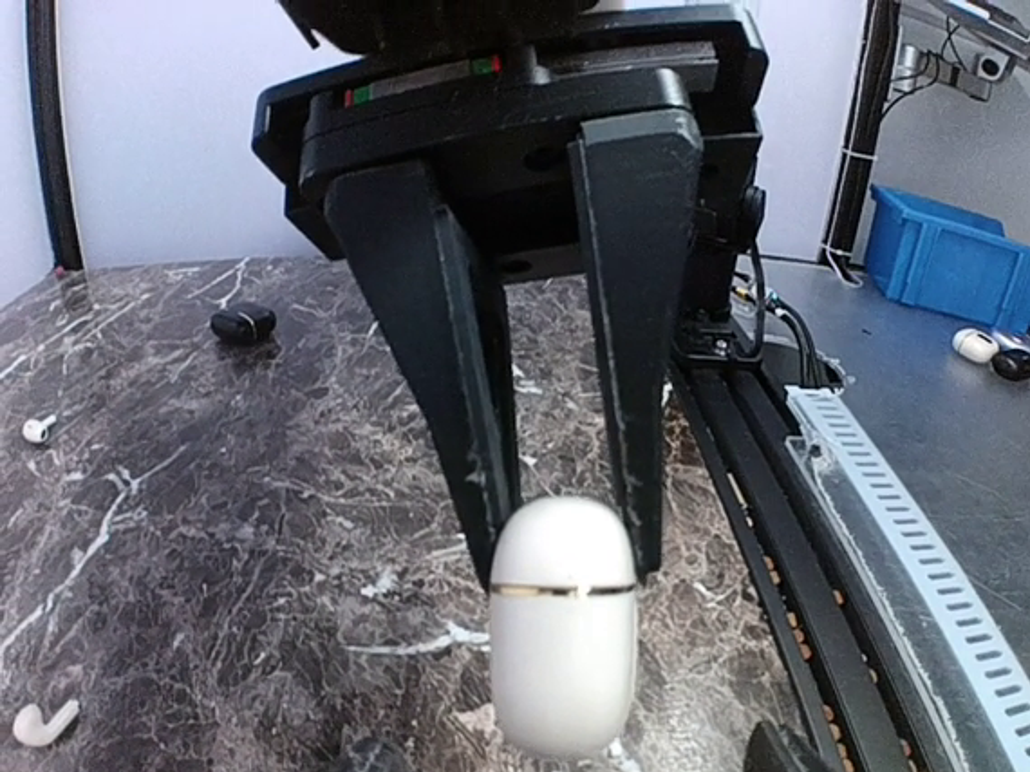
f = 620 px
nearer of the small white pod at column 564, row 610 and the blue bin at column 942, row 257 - The small white pod
